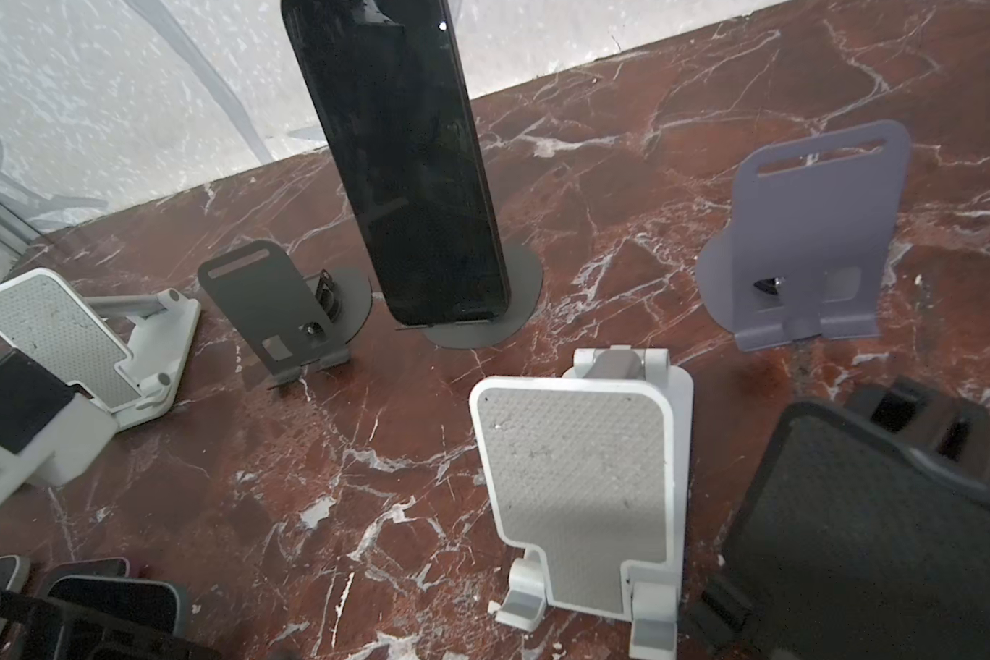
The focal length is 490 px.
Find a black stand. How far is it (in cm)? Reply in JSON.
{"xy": [904, 559], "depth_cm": 11.5}
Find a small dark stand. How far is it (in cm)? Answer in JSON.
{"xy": [286, 310], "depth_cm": 30.6}
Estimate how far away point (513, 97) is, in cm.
43.0
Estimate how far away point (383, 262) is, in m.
0.256
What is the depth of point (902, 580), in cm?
11.7
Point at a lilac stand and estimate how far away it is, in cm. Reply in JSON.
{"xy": [821, 244], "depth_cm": 19.9}
